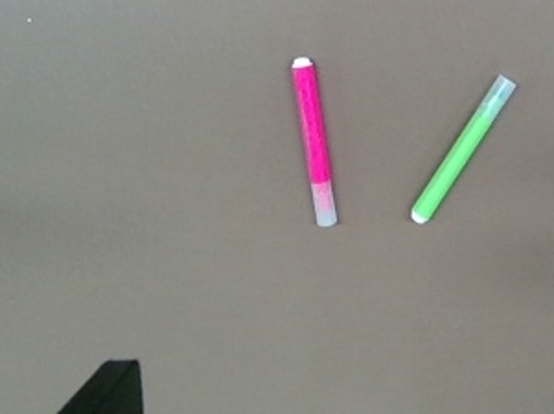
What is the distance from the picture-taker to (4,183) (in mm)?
617

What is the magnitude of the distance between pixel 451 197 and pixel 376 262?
0.081m

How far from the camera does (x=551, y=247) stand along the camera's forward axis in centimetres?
55.4

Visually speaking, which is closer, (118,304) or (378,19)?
(378,19)

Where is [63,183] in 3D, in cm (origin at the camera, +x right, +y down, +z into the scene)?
(-16.7, -2.1, 60.8)

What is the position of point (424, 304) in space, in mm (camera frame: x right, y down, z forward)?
(122, 80, 587)

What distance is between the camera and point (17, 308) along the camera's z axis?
0.649 m

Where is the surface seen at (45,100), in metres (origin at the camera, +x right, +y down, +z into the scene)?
(-0.178, -0.085, 0.590)

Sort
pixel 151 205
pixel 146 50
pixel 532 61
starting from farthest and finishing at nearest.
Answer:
pixel 151 205, pixel 146 50, pixel 532 61

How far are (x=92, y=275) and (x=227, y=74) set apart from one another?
0.203 m

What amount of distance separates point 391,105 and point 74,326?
1.063 feet

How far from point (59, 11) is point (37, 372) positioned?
0.305 meters

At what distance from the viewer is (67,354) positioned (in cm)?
65.5

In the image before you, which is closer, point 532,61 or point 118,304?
point 532,61

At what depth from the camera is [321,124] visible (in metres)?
0.552

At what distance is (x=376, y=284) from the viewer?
589 millimetres

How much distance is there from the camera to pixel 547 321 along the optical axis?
573 mm

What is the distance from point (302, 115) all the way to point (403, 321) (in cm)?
19.1

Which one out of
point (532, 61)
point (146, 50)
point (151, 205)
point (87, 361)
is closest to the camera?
point (532, 61)

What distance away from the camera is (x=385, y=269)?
1.914ft

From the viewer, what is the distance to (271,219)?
1.927 ft

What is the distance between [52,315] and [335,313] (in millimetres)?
236
